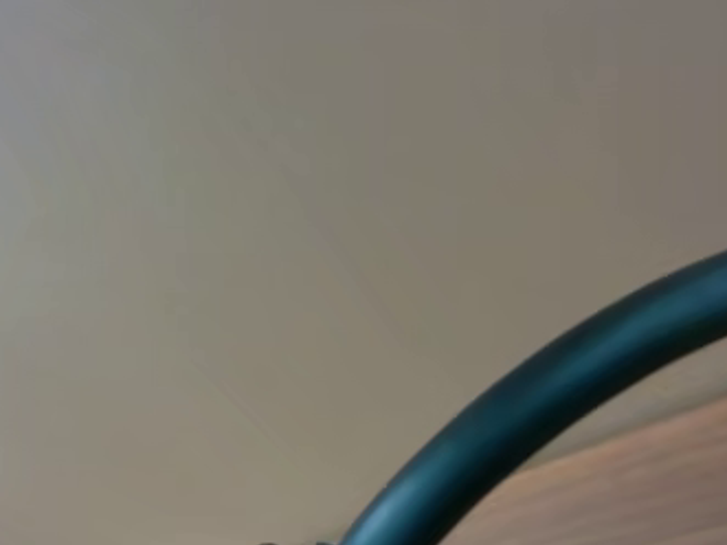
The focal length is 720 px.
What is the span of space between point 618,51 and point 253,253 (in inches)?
10.03

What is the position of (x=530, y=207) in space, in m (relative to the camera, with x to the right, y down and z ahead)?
(0.103, -0.040, 0.458)

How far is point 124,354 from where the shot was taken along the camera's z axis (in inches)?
21.92

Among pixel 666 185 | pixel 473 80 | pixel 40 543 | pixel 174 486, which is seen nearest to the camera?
pixel 473 80

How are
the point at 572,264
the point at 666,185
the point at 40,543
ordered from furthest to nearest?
1. the point at 40,543
2. the point at 572,264
3. the point at 666,185

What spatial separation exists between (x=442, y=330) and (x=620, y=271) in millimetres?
125

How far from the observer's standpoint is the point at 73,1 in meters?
0.41

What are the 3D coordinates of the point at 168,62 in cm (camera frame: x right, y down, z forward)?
(-11.6, -12.3, 42.0)

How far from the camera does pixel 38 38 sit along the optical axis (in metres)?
0.42

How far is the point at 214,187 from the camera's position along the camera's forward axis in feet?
1.53

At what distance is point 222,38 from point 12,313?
28.8 centimetres

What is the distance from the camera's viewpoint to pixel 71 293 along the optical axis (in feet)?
1.72

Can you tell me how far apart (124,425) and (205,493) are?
0.350 feet

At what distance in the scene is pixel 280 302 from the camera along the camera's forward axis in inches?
20.31

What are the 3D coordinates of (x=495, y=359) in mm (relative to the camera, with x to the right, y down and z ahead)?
(96, 64, 530)

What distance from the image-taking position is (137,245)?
49.6 centimetres

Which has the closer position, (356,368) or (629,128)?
(629,128)

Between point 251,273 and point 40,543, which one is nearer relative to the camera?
point 251,273

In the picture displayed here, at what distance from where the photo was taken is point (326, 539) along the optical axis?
67.6cm

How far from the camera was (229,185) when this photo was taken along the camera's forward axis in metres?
0.46

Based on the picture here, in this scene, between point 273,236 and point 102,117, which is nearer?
point 102,117

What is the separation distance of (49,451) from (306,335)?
0.976 ft

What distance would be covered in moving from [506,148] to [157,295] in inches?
10.55
